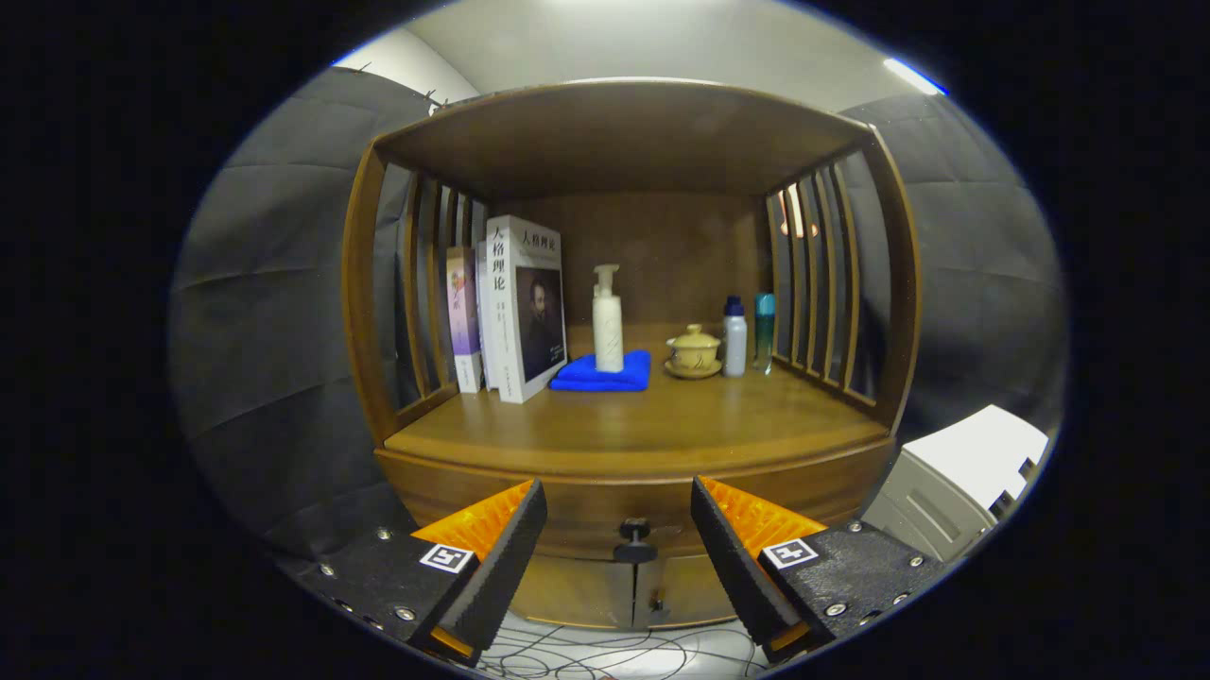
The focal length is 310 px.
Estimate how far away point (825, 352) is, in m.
0.353
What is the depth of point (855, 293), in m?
0.278
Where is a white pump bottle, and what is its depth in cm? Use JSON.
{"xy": [608, 321], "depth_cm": 45.4}
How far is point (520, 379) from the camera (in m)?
0.380
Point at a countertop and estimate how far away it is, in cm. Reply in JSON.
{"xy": [643, 420], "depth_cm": 32.8}
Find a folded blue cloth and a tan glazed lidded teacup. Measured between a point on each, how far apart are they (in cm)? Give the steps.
Folded blue cloth: pixel (598, 381), depth ≈ 42.9 cm
Tan glazed lidded teacup: pixel (694, 351), depth ≈ 43.8 cm
Gap in the image plane ≈ 14.5 cm
Depth gap = 43.8 - 42.9 = 0.9 cm
Distance = √(gap in the image plane² + depth gap²) = √(14.5² + 0.9²) = 14.5 cm
